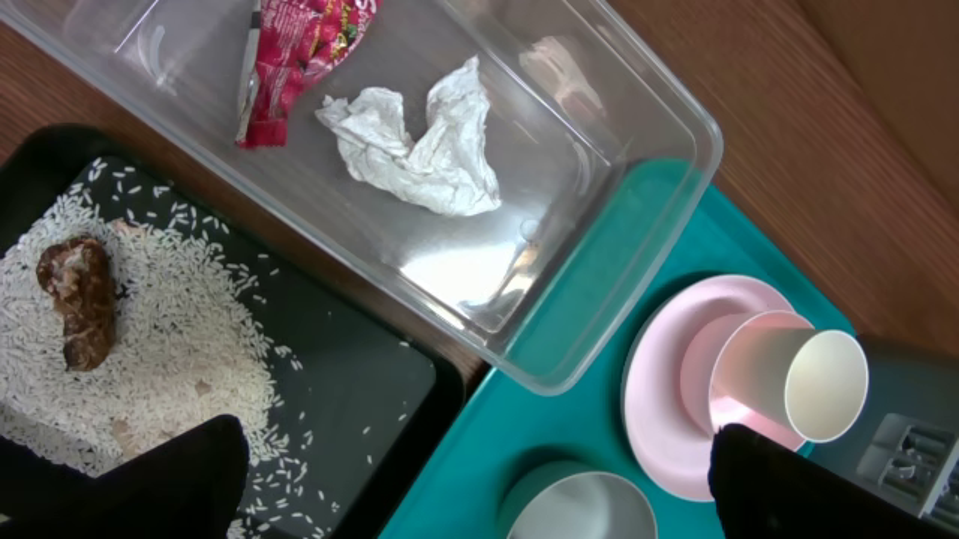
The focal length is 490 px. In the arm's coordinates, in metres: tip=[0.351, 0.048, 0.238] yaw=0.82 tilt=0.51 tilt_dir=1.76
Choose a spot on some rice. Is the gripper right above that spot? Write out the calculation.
Rice: at (182, 375)
Spot straight below the gripper: (366, 302)
Gap right in the image ~ -0.110 m
Gap up in the image ~ -0.041 m
Image right, in the arm's axes = (cos(yaw), sin(yaw)) = (cos(0.82), sin(0.82)) = (0.682, 0.731)
Image up, in the arm's axes = (-sin(yaw), cos(yaw)) = (-0.731, 0.682)
Move = gap right * image right + gap up * image up = -0.110 * (0.682, 0.731) + (-0.041) * (-0.731, 0.682) = (-0.045, -0.108) m
Target = tip + move = (0.351, 0.048) + (-0.045, -0.108) = (0.306, -0.060) m
Length of the move = sqrt((-0.045)**2 + (-0.108)**2) = 0.117 m
Lined up (within 0.02 m)? 0.117 >= 0.02, so no
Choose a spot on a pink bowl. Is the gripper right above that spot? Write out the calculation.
Pink bowl: at (714, 410)
Spot straight below the gripper: (366, 302)
Gap right in the image ~ 0.250 m
Gap up in the image ~ -0.085 m
Image right, in the arm's axes = (cos(yaw), sin(yaw)) = (cos(0.82), sin(0.82)) = (0.682, 0.731)
Image up, in the arm's axes = (-sin(yaw), cos(yaw)) = (-0.731, 0.682)
Move = gap right * image right + gap up * image up = 0.250 * (0.682, 0.731) + (-0.085) * (-0.731, 0.682) = (0.233, 0.125) m
Target = tip + move = (0.351, 0.048) + (0.233, 0.125) = (0.584, 0.173) m
Length of the move = sqrt(0.233**2 + 0.125**2) = 0.264 m
Lined up (within 0.02 m)? 0.264 >= 0.02, so no
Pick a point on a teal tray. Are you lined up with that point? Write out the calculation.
Teal tray: at (517, 428)
Spot straight below the gripper: (366, 302)
Gap right in the image ~ 0.109 m
Gap up in the image ~ -0.098 m
Image right, in the arm's axes = (cos(yaw), sin(yaw)) = (cos(0.82), sin(0.82)) = (0.682, 0.731)
Image up, in the arm's axes = (-sin(yaw), cos(yaw)) = (-0.731, 0.682)
Move = gap right * image right + gap up * image up = 0.109 * (0.682, 0.731) + (-0.098) * (-0.731, 0.682) = (0.146, 0.013) m
Target = tip + move = (0.351, 0.048) + (0.146, 0.013) = (0.497, 0.061) m
Length of the move = sqrt(0.146**2 + 0.013**2) = 0.147 m
Lined up (within 0.02 m)? 0.147 >= 0.02, so no
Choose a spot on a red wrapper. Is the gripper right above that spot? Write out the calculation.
Red wrapper: at (307, 32)
Spot straight below the gripper: (366, 302)
Gap right in the image ~ -0.034 m
Gap up in the image ~ 0.160 m
Image right, in the arm's axes = (cos(yaw), sin(yaw)) = (cos(0.82), sin(0.82)) = (0.682, 0.731)
Image up, in the arm's axes = (-sin(yaw), cos(yaw)) = (-0.731, 0.682)
Move = gap right * image right + gap up * image up = -0.034 * (0.682, 0.731) + 0.160 * (-0.731, 0.682) = (-0.140, 0.084) m
Target = tip + move = (0.351, 0.048) + (-0.140, 0.084) = (0.211, 0.132) m
Length of the move = sqrt((-0.140)**2 + 0.084**2) = 0.163 m
Lined up (within 0.02 m)? 0.163 >= 0.02, so no
